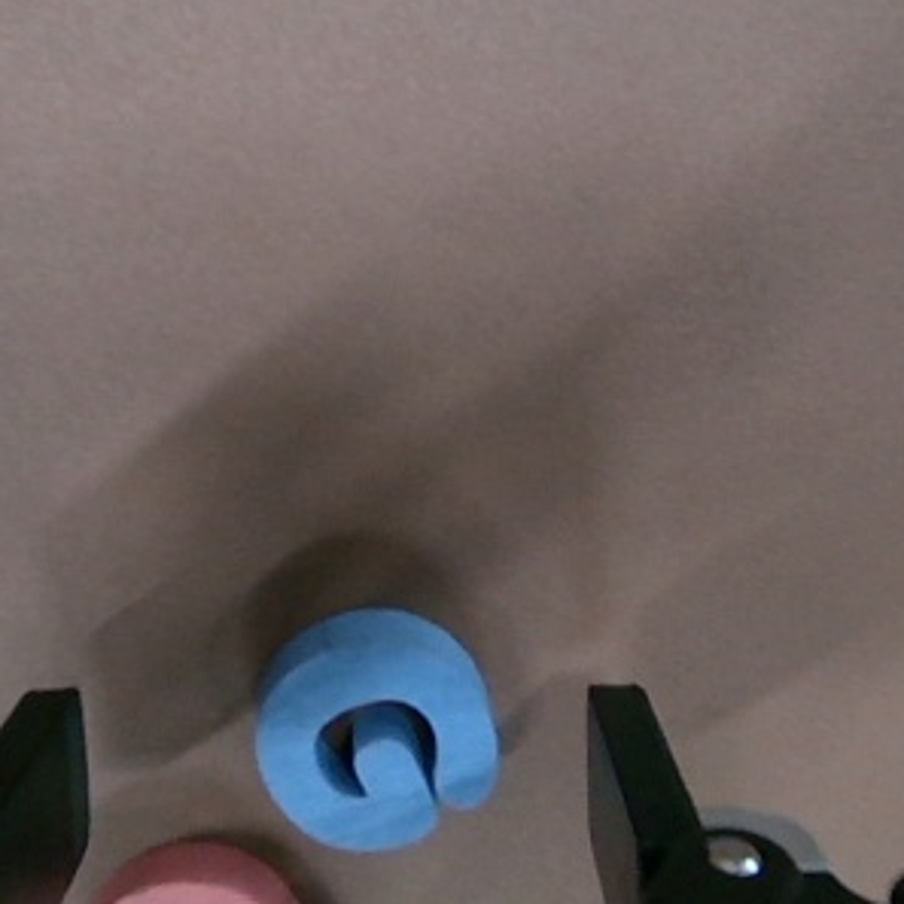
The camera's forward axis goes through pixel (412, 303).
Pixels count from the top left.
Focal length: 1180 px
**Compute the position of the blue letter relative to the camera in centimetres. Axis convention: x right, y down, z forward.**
[-0.4, 5.4, 15.0]

